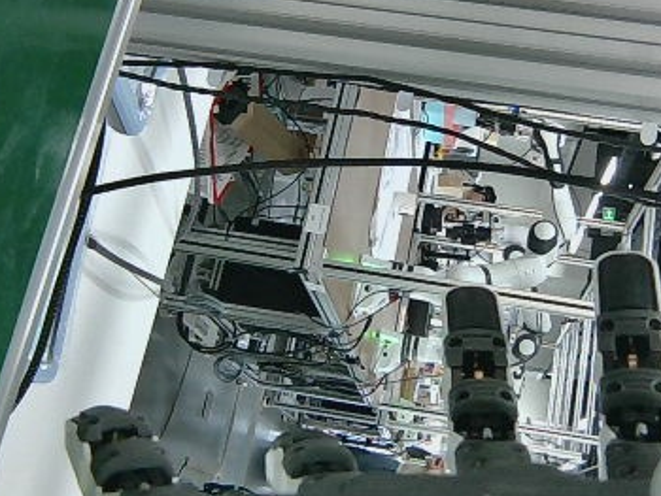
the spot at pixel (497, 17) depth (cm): 45
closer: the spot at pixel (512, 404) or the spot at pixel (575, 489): spot at pixel (575, 489)
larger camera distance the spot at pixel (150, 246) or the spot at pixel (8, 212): spot at pixel (150, 246)
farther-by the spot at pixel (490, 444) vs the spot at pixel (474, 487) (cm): 11
